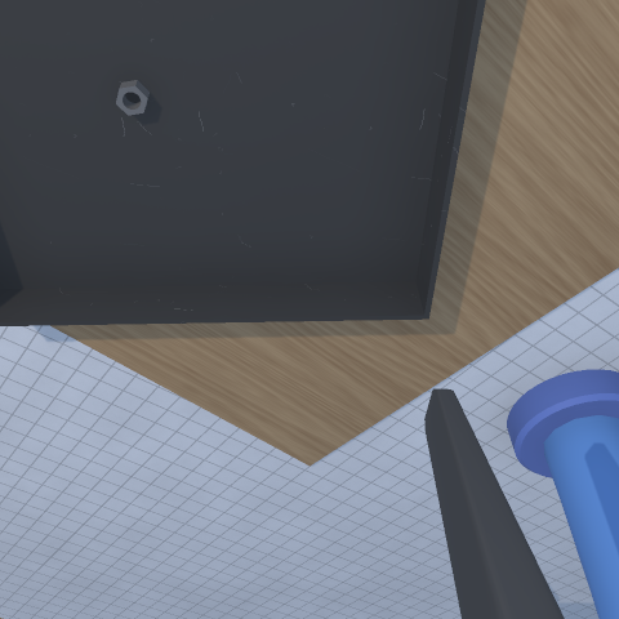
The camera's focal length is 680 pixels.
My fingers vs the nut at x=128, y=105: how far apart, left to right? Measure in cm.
Best guess: 5.0 cm to the left.
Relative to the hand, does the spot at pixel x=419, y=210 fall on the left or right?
That's right.
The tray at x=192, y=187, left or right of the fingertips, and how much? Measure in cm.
Probably 2.4 cm to the left.
